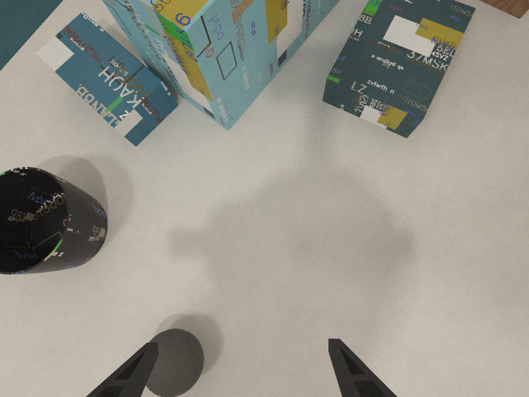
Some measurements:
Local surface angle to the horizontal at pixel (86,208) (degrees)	86
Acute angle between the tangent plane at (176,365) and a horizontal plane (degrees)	25
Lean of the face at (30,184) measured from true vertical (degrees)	4
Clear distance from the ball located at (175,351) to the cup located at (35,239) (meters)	0.082
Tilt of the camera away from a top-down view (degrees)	13
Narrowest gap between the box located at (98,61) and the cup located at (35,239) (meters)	0.052
